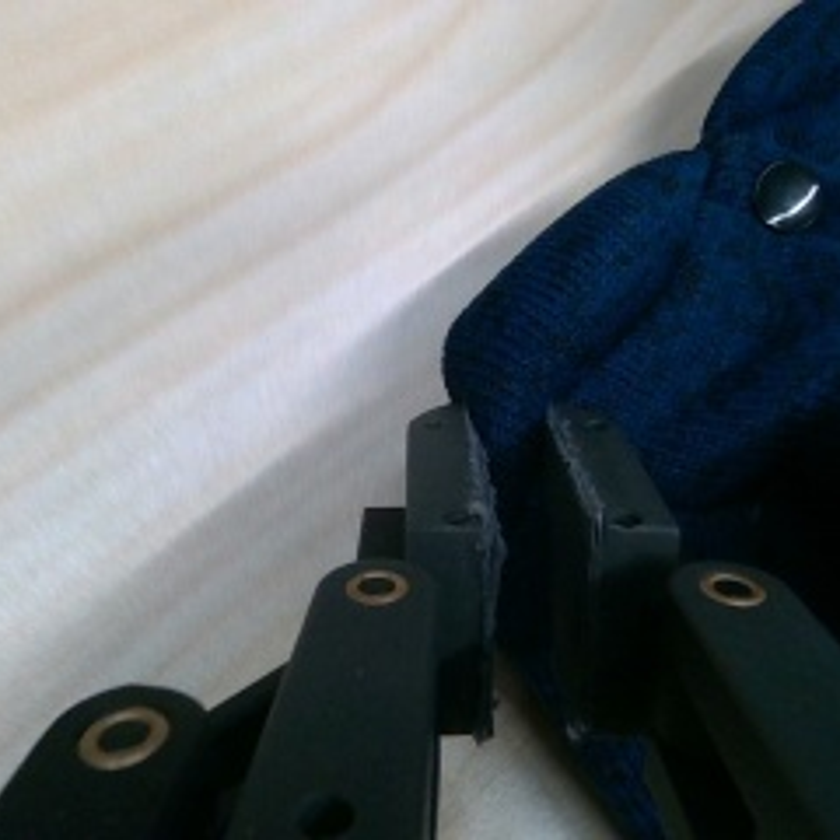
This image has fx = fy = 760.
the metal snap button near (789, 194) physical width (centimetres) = 1.1
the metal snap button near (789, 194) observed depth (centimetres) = 12.8
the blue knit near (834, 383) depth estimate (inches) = 4.4
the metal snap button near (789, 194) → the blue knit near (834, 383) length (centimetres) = 3.6
